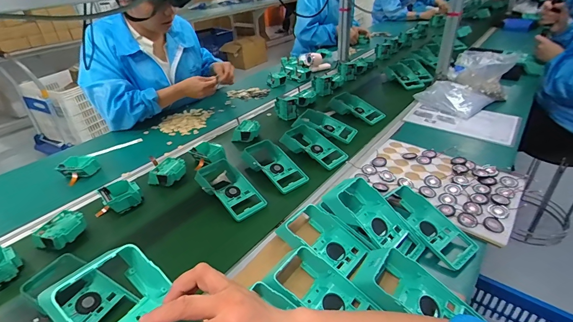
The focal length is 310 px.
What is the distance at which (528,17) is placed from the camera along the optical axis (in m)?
2.198

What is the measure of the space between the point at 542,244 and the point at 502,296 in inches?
44.19

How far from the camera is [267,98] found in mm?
1302

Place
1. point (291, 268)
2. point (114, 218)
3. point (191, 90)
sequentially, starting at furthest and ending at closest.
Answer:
point (191, 90), point (114, 218), point (291, 268)

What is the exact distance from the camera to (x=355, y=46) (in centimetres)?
203.6

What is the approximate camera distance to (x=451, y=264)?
0.543 meters

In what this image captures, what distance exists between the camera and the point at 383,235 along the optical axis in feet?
1.878

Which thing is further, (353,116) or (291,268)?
(353,116)

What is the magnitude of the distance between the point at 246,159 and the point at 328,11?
4.503 feet

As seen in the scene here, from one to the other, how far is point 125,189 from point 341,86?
3.212 ft

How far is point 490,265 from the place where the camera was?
1963 millimetres

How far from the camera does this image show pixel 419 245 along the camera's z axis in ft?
1.854

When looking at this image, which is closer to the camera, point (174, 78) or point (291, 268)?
point (291, 268)

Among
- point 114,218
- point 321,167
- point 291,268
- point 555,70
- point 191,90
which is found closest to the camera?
point 291,268

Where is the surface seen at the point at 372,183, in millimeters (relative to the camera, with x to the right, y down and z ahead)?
(203, 53, 735)

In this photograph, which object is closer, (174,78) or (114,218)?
(114,218)

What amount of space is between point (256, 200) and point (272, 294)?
0.955ft

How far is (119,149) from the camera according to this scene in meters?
0.964

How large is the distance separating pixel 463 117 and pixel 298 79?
704 millimetres

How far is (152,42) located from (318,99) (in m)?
0.635

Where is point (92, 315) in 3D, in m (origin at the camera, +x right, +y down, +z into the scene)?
(-0.297, 0.237, 0.480)

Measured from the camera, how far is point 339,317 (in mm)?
340

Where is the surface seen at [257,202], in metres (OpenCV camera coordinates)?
(-0.066, 0.095, 0.717)
